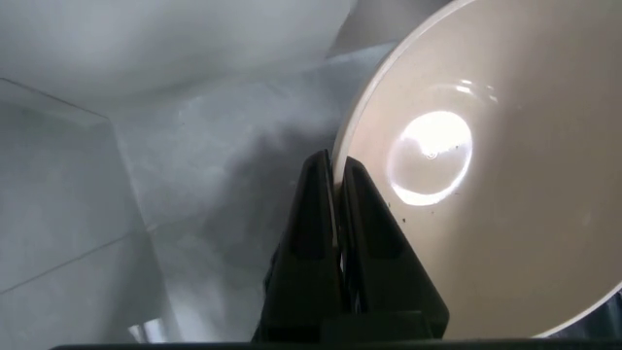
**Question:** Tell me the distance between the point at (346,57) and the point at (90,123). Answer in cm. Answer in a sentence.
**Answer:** It comes to 54.5 cm.

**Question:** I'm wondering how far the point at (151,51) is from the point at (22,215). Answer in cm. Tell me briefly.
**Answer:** Straight line: 24.8 cm.

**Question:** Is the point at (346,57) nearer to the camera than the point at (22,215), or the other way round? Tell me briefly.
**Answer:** Looks like the point at (22,215).

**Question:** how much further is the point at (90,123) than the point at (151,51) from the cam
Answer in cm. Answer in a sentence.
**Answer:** I'd say 23.2 cm.

